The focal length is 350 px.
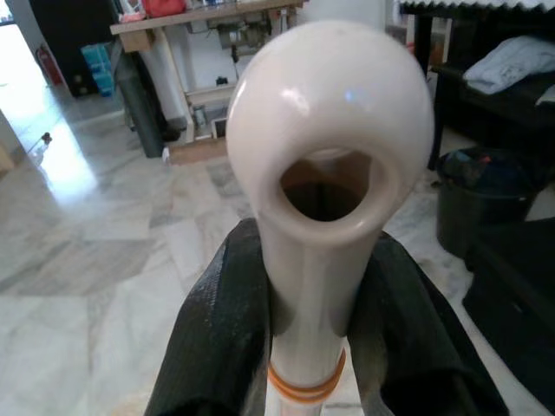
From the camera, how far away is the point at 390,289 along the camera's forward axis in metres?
0.066

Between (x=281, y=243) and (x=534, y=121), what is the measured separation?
3.683ft

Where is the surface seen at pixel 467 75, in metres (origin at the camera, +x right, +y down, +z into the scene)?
(0.563, -0.397, 1.071)

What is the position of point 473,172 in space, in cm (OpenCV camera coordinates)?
(52.1, -9.4, 96.0)

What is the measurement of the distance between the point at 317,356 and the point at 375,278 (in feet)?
0.109

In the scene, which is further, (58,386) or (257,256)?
(58,386)

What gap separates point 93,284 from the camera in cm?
115.6

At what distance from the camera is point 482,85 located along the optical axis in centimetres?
104.6

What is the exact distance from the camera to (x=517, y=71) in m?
0.991

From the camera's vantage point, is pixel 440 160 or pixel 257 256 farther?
pixel 440 160

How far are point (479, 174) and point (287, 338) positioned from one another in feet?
3.344

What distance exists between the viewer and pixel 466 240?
0.991 meters

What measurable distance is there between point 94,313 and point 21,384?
0.228 m

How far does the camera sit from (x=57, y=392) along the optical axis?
0.875m

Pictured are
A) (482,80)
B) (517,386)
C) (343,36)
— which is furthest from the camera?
(482,80)

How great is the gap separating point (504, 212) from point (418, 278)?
990 mm

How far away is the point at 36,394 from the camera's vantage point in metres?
0.877

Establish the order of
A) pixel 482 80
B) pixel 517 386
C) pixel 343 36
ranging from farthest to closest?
pixel 482 80 > pixel 517 386 > pixel 343 36

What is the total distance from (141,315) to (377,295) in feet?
3.593

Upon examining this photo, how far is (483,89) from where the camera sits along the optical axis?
1045 mm

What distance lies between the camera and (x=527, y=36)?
1.022 meters

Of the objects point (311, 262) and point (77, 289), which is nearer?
point (311, 262)

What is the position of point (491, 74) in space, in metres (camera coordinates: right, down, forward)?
(0.597, -0.376, 1.009)
